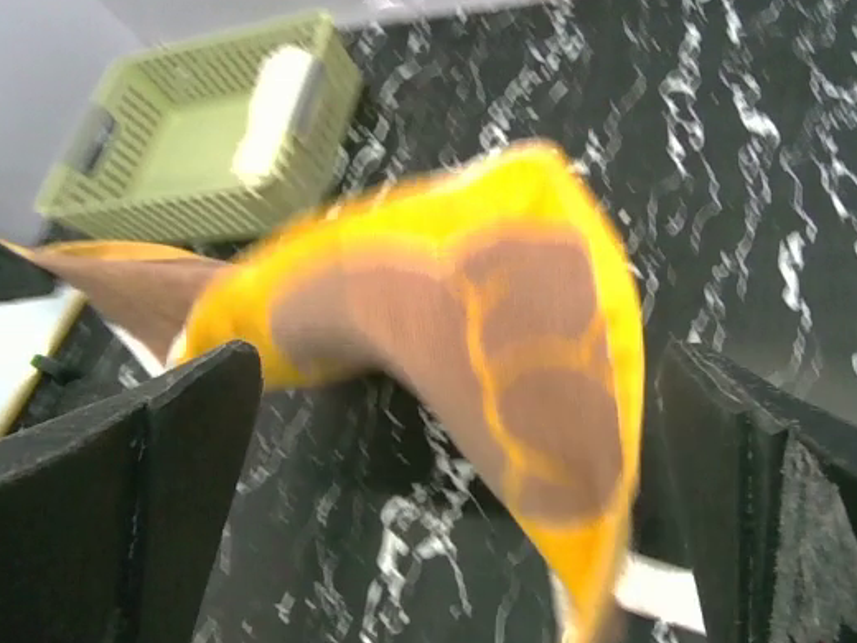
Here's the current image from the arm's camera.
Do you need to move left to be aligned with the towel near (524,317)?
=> no
